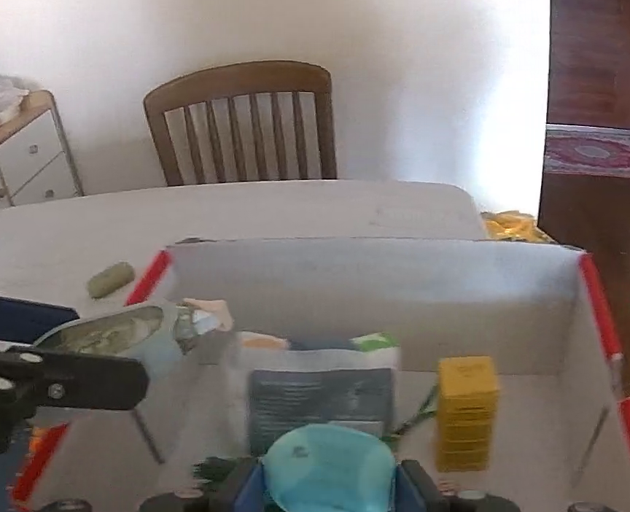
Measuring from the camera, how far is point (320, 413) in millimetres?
322

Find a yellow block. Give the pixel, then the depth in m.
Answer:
(466, 413), 0.281 m

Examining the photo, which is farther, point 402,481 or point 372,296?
point 372,296

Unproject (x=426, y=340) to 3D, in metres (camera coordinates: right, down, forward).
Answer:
(0.078, 0.058, 0.372)

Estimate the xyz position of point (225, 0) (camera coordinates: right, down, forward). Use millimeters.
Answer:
(-215, -627, 1208)

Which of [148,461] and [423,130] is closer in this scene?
[148,461]

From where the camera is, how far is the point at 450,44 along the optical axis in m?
1.213

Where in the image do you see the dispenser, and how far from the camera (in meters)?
[110,340], 0.195 meters

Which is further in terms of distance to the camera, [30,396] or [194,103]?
[194,103]

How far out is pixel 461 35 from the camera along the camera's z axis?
1195 millimetres

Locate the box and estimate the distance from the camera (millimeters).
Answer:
(539,431), 326 millimeters

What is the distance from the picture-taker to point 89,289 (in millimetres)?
529

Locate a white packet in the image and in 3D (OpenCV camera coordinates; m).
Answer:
(322, 392), at (0.005, 0.083, 0.328)

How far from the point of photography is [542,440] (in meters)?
0.320

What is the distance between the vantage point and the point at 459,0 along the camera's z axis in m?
1.149

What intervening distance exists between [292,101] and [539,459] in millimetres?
1110

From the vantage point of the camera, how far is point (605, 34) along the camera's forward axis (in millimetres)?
2477

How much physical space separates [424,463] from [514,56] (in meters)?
1.157

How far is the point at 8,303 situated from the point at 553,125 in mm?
3047

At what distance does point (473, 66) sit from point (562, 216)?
1082 mm

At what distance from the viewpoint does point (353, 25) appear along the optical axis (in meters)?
1.218
